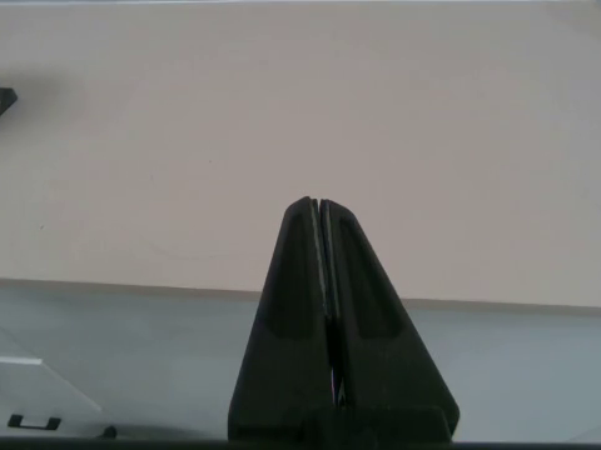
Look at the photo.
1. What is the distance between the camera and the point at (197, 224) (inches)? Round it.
15 in
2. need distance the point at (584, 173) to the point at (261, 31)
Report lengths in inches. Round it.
19 in
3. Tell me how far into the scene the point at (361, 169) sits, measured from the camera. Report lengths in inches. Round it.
17 in
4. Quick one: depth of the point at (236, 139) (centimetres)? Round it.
45 cm
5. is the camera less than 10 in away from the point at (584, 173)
no
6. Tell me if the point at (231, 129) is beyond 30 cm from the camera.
yes
